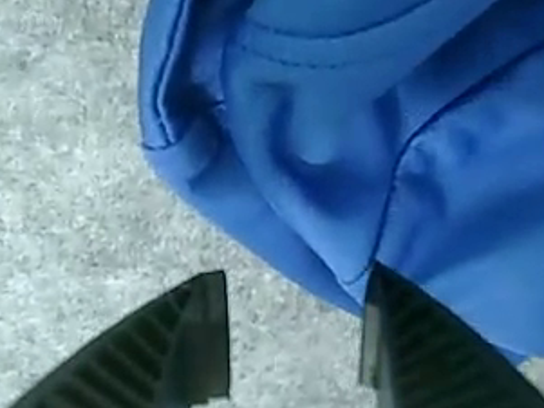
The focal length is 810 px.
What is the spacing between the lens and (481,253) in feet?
0.53

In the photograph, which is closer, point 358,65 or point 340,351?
point 358,65

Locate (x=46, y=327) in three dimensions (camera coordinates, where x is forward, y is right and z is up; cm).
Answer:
(19.3, -5.3, -2.9)

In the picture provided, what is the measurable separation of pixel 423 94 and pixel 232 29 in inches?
1.70

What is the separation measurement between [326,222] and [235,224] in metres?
0.02

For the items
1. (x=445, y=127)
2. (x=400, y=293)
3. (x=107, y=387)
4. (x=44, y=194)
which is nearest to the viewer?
(x=107, y=387)

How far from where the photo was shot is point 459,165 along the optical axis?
160mm

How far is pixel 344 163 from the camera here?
0.499 feet

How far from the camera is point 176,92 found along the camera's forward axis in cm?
13.6

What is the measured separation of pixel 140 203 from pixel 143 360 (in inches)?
2.89

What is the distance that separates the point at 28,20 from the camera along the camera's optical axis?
0.16 m

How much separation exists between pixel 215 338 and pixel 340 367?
81 mm

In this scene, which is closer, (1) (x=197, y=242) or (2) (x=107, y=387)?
(2) (x=107, y=387)

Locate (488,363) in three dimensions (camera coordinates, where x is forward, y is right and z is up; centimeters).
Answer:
(10.8, 2.8, -2.1)

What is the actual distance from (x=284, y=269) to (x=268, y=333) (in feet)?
0.12

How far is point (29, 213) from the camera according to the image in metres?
0.18

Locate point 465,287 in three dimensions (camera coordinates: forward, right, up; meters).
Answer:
(0.162, 0.038, -0.017)

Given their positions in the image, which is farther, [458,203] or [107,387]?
[458,203]

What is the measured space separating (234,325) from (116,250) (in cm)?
3.3

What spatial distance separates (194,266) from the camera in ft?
0.61

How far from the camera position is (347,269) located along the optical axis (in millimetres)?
155

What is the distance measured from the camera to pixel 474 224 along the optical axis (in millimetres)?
162

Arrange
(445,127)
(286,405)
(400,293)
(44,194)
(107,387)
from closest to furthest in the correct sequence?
(107,387), (400,293), (445,127), (44,194), (286,405)
